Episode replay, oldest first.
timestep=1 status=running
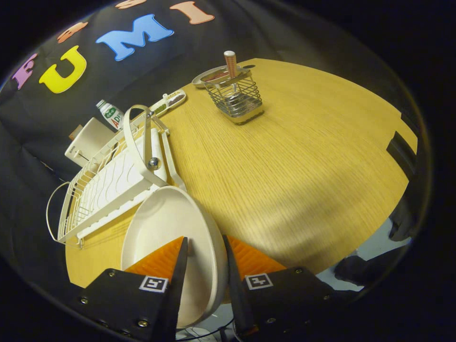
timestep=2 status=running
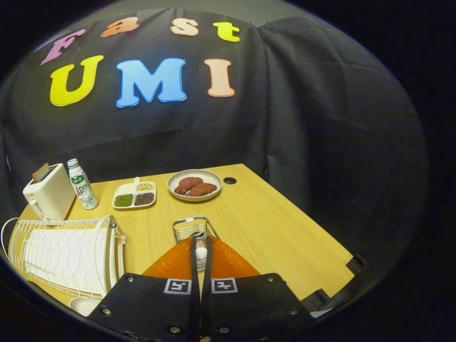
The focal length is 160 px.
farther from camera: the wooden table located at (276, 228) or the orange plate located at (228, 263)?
the wooden table
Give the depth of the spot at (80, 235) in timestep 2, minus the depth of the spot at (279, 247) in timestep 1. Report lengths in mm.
110 millimeters
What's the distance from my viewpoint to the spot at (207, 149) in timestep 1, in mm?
249 millimeters
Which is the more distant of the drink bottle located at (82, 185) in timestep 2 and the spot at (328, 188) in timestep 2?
the spot at (328, 188) in timestep 2
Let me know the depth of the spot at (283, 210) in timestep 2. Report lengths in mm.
424 millimeters
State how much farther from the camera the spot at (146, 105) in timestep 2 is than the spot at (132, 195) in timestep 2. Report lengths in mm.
166 millimeters
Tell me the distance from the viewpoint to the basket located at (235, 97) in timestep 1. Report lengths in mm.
231 millimeters
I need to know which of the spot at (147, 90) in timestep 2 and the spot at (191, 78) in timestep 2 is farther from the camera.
the spot at (191, 78) in timestep 2
